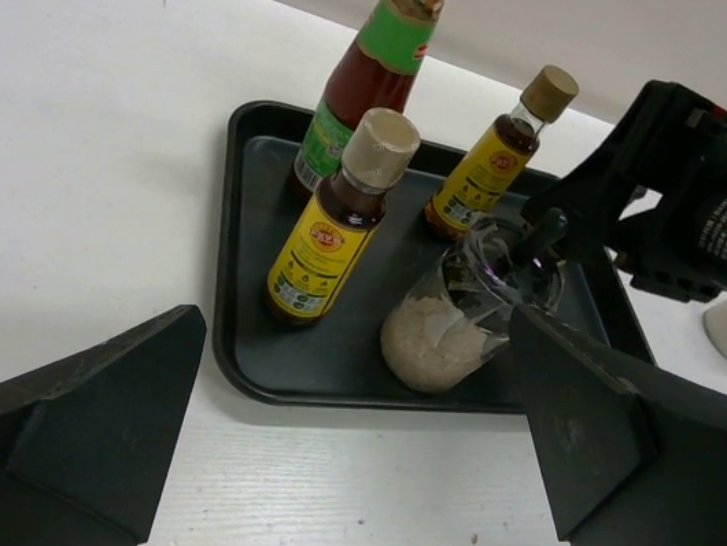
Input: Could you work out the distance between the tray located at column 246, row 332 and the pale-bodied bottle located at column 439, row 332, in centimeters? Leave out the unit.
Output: 11.5
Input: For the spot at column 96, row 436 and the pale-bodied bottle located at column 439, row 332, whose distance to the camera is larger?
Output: pale-bodied bottle located at column 439, row 332
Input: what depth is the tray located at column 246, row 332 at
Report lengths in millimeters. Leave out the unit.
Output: 322
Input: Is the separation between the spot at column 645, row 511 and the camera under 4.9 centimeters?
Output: No
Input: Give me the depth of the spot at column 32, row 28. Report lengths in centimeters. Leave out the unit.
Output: 38.7
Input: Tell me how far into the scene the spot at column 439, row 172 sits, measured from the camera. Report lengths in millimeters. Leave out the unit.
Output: 477
